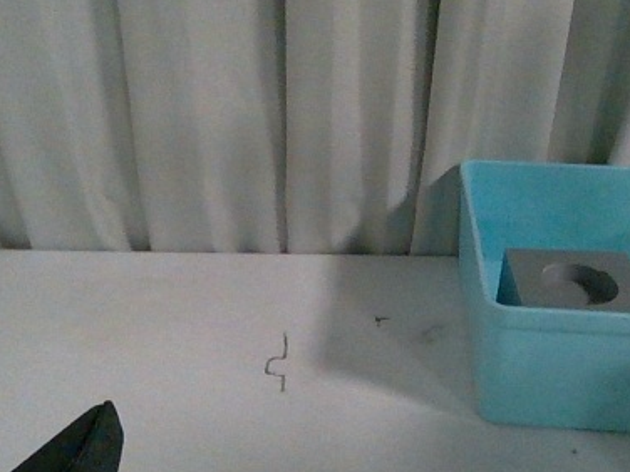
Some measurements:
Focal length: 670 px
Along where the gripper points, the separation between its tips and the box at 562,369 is 0.257 m.
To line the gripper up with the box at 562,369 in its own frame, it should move 0.146 m right and 0.195 m down.
